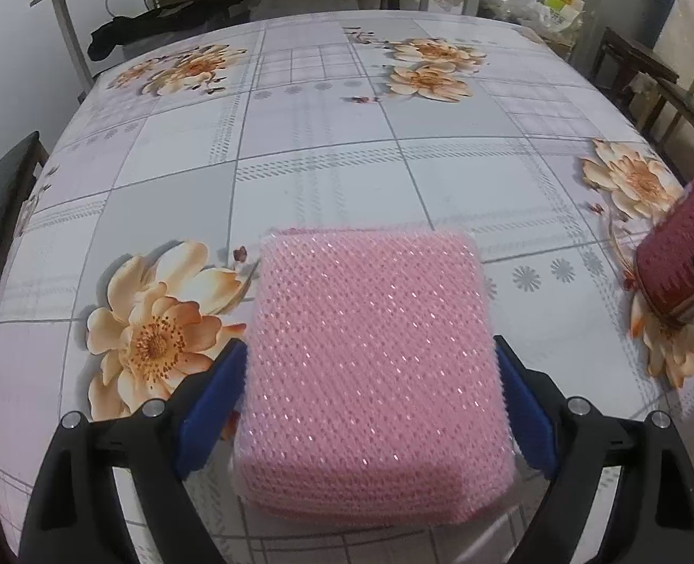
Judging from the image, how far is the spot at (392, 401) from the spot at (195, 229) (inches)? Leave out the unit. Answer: 5
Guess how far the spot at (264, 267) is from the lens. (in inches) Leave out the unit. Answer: 4
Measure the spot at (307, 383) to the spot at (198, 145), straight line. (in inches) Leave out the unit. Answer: 7
